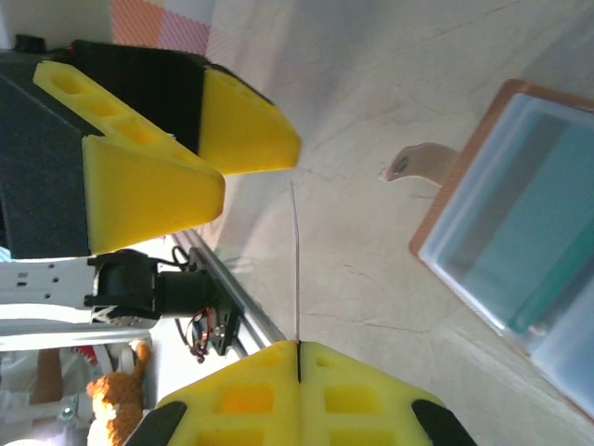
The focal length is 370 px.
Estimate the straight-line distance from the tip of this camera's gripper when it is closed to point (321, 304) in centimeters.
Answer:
20.4

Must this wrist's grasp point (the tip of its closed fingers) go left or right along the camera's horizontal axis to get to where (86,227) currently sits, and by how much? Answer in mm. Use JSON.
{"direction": "left", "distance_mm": 58}

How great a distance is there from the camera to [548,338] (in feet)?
0.480

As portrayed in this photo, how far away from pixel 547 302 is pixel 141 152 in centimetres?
16.2

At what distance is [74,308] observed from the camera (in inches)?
15.19

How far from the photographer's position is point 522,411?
0.161 metres

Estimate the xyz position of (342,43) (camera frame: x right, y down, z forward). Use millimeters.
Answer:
(41, -151, 303)

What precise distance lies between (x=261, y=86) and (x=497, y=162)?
32.1 cm

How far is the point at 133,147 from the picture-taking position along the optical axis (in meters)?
0.096

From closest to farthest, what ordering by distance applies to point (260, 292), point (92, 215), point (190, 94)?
point (92, 215) < point (190, 94) < point (260, 292)

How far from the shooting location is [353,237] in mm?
269

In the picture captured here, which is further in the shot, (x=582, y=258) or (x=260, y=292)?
(x=260, y=292)

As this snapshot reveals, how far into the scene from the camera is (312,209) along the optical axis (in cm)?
31.6

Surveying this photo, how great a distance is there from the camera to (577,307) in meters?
0.139

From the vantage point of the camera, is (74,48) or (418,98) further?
(418,98)

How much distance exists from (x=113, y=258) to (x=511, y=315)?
16.08 inches

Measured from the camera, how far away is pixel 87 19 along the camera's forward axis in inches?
5.83

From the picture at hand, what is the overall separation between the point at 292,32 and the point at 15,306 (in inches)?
15.69

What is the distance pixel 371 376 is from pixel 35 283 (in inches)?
16.49

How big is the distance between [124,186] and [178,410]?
0.061m

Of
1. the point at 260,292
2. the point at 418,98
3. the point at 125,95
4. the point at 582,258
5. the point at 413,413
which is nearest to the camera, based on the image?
the point at 413,413

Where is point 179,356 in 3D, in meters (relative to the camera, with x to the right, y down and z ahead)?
(-0.187, 0.218, 0.601)

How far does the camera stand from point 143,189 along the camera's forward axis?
10.0 cm

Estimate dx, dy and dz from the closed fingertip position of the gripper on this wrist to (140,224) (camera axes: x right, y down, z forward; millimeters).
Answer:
(-45, -35, 11)

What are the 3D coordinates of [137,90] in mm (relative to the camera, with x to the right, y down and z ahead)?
(-72, -62, 169)

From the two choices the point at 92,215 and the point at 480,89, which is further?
the point at 480,89

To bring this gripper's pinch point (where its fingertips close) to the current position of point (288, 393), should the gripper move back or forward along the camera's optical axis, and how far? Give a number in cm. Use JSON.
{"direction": "back", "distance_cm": 2.7}
